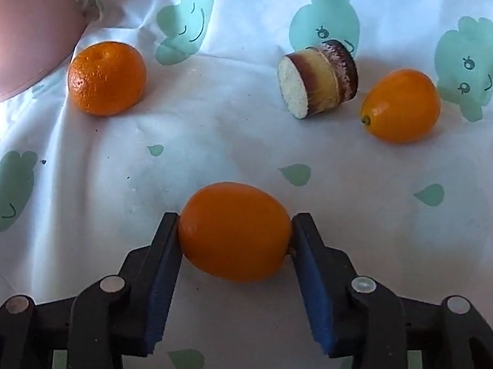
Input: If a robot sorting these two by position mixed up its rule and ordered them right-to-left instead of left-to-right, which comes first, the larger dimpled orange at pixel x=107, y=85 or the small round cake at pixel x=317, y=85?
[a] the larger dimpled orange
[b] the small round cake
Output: b
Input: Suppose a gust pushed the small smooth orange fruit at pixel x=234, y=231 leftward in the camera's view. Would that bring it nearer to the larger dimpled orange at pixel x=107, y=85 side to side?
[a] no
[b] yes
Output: b
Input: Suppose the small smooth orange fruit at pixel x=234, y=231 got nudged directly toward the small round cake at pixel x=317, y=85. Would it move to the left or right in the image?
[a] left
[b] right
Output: b
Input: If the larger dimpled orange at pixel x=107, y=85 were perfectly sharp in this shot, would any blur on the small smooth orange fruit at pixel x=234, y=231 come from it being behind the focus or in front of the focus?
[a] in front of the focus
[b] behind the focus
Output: a
